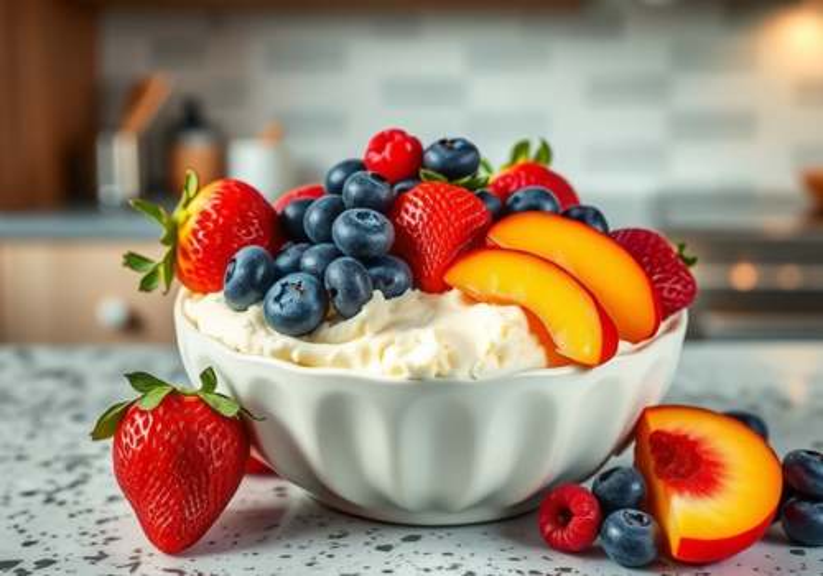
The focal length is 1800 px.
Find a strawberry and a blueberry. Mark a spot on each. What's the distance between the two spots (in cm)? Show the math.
Strawberry: pixel (176, 456), depth ~ 48.7 cm
Blueberry: pixel (247, 277), depth ~ 50.1 cm
Gap across the image ~ 5.2 cm
Depth gap = 50.1 - 48.7 = 1.4 cm
Distance = sqrt(gap across the image**2 + depth gap**2) = sqrt(5.2**2 + 1.4**2) = 5.4 cm
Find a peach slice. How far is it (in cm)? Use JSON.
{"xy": [588, 267], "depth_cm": 50.7}
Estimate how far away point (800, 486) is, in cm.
51.2
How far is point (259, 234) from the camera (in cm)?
52.7
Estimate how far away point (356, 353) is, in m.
0.488
